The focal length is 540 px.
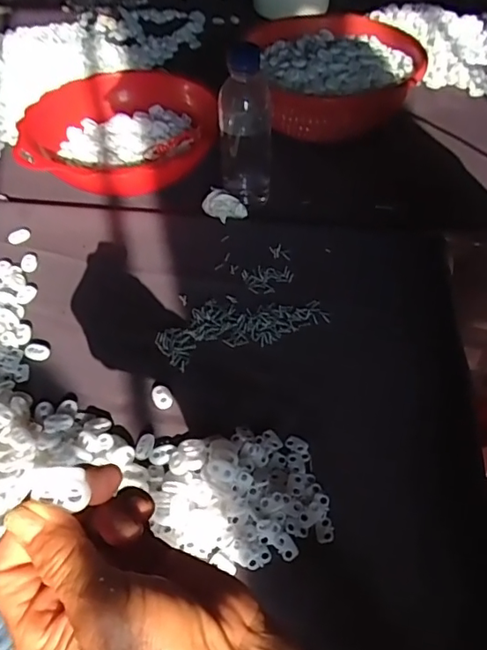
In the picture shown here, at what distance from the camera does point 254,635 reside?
20.4 cm

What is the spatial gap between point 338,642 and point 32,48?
0.936 meters

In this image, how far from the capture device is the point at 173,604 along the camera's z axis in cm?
19.1

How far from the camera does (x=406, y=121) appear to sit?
709 millimetres

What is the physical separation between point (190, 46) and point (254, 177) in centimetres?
44.7

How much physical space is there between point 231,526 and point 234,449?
57mm

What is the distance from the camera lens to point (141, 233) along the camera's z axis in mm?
610

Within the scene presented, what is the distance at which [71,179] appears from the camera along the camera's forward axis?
0.620 m

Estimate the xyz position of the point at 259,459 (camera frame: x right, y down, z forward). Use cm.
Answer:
(1.3, 10.5, 41.8)

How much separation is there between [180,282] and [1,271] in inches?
7.42

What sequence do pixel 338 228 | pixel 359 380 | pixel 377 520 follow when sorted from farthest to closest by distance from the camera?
pixel 338 228 > pixel 359 380 > pixel 377 520

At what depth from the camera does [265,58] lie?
75.9 cm

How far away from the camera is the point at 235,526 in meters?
0.384

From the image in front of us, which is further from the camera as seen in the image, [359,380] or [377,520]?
[359,380]

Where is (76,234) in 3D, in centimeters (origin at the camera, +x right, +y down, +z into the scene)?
(-18.5, -9.9, 61.4)

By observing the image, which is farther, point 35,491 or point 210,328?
point 210,328

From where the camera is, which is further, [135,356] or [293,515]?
[135,356]

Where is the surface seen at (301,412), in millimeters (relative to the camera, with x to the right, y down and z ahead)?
(50, 75, 455)

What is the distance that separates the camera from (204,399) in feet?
1.519

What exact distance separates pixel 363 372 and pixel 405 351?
0.166 ft

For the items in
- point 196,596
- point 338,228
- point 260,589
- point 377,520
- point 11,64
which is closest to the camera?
point 196,596

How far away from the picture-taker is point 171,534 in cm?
38.4

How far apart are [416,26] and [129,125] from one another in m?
0.514
